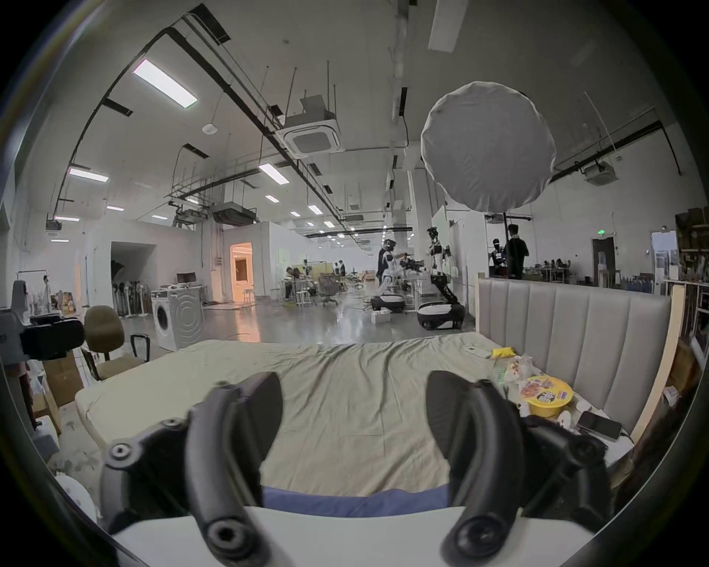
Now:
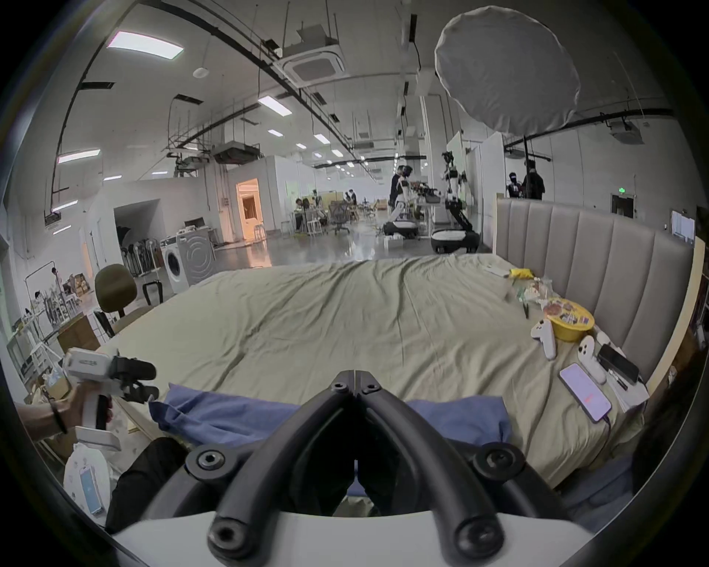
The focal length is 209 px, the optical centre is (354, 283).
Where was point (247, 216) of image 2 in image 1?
[238, 278]
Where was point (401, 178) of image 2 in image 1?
[386, 253]
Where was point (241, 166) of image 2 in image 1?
[237, 228]
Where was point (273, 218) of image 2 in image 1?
[264, 285]
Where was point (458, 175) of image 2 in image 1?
[442, 250]
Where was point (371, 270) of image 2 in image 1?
[357, 356]
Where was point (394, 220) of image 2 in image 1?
[382, 294]
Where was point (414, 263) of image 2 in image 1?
[399, 348]
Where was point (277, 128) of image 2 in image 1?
[274, 194]
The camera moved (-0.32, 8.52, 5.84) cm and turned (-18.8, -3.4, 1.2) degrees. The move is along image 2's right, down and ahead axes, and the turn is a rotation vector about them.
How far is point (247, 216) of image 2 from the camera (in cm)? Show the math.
Match in image 1: (238, 278)
Lens distortion: too large to triangulate
Depth by eye: about 720.3 cm
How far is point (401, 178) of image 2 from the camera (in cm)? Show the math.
Match in image 1: (386, 253)
Lens distortion: too large to triangulate
Depth by eye: about 377.5 cm
